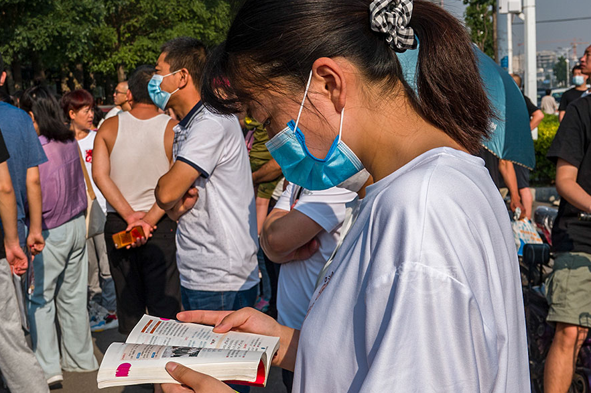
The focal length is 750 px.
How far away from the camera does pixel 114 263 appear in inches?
205

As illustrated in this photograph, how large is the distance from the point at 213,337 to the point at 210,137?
2.11 meters

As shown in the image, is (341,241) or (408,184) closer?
(408,184)

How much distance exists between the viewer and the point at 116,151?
5240 millimetres

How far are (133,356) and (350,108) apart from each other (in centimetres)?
76

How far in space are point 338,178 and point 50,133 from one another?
4.38 meters

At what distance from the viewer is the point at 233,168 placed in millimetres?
4021

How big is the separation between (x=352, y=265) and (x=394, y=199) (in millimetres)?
155

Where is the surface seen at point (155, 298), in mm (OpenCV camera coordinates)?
(-961, 695, 5131)

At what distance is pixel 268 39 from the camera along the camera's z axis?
158cm

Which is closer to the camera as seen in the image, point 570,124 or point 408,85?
point 408,85

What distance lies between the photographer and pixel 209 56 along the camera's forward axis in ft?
6.20

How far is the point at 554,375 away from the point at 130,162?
3.04 m

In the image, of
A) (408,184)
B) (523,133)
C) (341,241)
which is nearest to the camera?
(408,184)

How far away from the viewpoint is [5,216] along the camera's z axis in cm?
412

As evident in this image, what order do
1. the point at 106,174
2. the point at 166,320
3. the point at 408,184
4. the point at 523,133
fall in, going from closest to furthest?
the point at 408,184 → the point at 166,320 → the point at 523,133 → the point at 106,174

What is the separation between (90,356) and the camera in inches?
227

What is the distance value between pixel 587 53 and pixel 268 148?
537cm

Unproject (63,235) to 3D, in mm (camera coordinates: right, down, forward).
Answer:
(-1689, 286, 5466)

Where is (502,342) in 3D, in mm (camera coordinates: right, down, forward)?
(364, 256, 1322)

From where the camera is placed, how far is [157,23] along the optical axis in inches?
1135

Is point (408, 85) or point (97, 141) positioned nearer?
point (408, 85)

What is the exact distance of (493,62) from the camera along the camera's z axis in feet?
10.1
